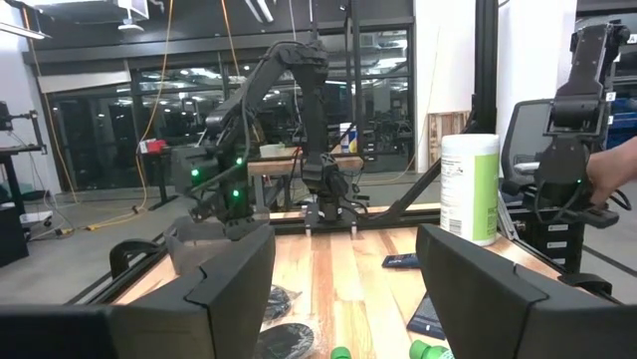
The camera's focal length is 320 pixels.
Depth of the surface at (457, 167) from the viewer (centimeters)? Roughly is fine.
about 61 cm
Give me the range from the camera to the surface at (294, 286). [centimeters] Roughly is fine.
about 53 cm
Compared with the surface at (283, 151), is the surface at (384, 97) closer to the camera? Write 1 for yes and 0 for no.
0
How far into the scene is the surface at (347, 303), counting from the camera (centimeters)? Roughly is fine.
about 47 cm
